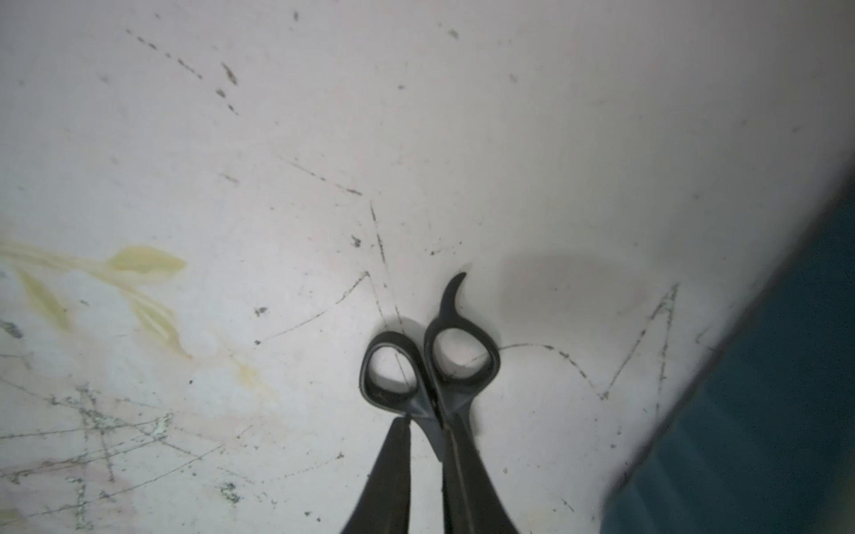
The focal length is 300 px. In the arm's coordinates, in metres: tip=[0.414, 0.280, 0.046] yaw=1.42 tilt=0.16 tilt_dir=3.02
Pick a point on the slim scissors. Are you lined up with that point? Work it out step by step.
Slim scissors: pixel (441, 397)
Spot straight below the gripper: (425, 384)
Error right in the image ≈ 0.006 m
Error up in the image ≈ -0.005 m
Image right, in the arm's axes = (cos(yaw), sin(yaw)) = (cos(1.42), sin(1.42)) = (0.150, 0.989)
Image up, in the arm's axes = (-sin(yaw), cos(yaw)) = (-0.989, 0.150)
Move = error right × image right + error up × image up = 0.006 × (0.150, 0.989) + (-0.005) × (-0.989, 0.150) = (0.006, 0.005) m
Goal = tip + move = (0.414, 0.280) + (0.006, 0.005) = (0.420, 0.285) m
Length of the move = √(0.006² + 0.005²) = 0.008 m
Lined up (within 0.02 m)? 0.008 < 0.02, so yes
